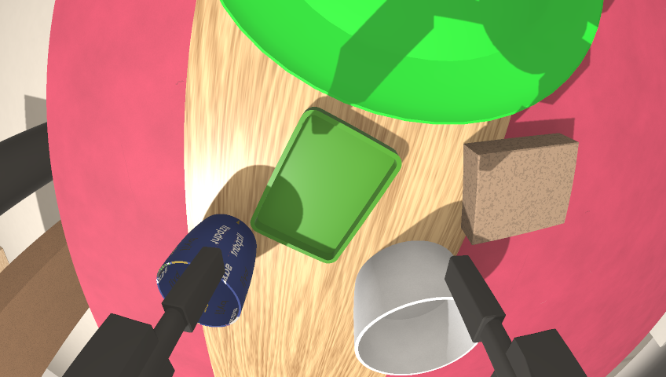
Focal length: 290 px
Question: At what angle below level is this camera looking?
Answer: 65 deg

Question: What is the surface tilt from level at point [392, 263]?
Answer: 87 deg

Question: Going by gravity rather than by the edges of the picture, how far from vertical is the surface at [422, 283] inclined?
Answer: 0 deg

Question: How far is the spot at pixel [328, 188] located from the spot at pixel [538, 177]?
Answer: 13.5 centimetres

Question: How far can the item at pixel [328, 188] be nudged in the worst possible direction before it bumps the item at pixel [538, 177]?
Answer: 4.2 centimetres

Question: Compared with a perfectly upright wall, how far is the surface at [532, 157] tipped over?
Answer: 90 deg

